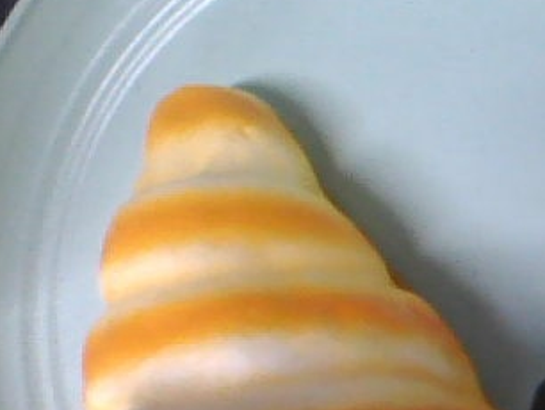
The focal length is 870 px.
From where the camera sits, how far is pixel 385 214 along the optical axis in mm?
184

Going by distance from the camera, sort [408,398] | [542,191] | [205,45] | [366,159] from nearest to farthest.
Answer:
[408,398]
[542,191]
[366,159]
[205,45]

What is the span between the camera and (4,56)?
216mm

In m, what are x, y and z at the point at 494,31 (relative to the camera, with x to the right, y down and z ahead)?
(0.044, -0.034, 0.176)

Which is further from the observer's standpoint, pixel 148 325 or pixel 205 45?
pixel 205 45

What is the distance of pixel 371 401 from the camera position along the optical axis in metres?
0.128

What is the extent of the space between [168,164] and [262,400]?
0.215ft

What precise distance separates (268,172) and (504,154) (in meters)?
0.047

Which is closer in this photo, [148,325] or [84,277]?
[148,325]

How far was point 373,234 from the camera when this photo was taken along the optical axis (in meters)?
0.185

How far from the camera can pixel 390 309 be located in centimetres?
14.6

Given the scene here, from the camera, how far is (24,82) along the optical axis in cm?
21.6

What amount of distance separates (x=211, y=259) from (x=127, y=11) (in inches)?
3.45

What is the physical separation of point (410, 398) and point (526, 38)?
0.079 metres

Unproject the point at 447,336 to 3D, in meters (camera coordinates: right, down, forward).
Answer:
(0.030, 0.022, 0.149)

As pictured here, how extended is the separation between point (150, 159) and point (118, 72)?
0.136 feet

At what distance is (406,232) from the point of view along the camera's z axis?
0.595 feet

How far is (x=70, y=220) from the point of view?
0.722 ft

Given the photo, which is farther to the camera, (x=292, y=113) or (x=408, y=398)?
(x=292, y=113)

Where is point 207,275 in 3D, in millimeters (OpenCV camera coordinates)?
(-11, 12, 147)

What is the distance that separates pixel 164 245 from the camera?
6.14 inches

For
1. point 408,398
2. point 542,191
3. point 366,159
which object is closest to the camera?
point 408,398
